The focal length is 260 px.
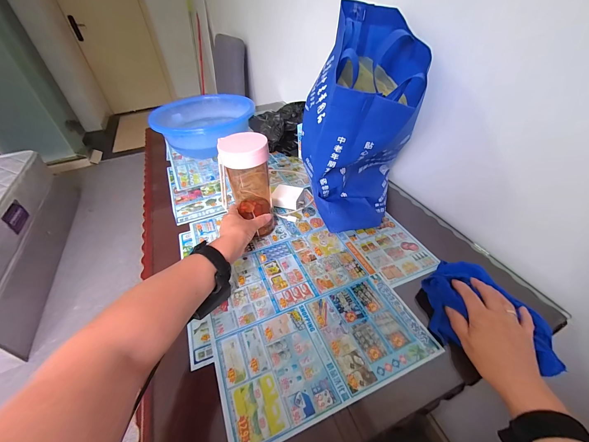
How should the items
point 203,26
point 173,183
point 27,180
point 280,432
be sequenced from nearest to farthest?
point 280,432 < point 173,183 < point 27,180 < point 203,26

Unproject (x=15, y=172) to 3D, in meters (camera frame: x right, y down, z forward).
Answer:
(-1.681, -0.292, 1.569)

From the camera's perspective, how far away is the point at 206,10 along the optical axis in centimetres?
212.3

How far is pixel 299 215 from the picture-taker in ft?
1.91

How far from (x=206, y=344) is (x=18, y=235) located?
1695mm

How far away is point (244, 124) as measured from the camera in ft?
2.64

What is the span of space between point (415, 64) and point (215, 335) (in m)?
0.52

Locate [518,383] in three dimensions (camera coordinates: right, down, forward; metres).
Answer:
(0.238, 0.173, 0.277)

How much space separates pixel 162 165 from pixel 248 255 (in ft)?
1.59

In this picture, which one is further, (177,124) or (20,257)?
(20,257)

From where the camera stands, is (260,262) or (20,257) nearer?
(260,262)

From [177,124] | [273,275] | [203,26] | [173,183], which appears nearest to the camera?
[273,275]

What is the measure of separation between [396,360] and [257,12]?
169.5 centimetres

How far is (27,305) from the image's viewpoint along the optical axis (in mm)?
1164

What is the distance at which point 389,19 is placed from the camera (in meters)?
0.47

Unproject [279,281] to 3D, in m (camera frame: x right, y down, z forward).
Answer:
(-0.026, 0.106, 0.453)

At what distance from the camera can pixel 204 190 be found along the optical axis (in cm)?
68.3

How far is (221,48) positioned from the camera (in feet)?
5.81

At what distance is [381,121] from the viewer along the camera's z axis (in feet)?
1.13

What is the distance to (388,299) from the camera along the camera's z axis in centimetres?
41.5

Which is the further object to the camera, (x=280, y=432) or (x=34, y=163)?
(x=34, y=163)

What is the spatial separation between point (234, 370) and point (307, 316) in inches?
4.91

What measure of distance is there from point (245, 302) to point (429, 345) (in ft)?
0.91
